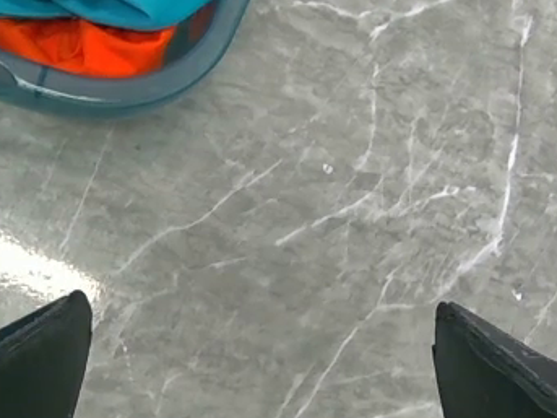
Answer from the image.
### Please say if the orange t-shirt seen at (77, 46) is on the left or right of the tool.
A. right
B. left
B. left

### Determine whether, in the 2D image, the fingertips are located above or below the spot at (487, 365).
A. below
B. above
B. above

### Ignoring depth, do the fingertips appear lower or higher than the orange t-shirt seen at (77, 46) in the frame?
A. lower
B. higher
A. lower

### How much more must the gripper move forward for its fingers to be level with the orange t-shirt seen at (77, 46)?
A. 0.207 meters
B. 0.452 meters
A. 0.207 meters

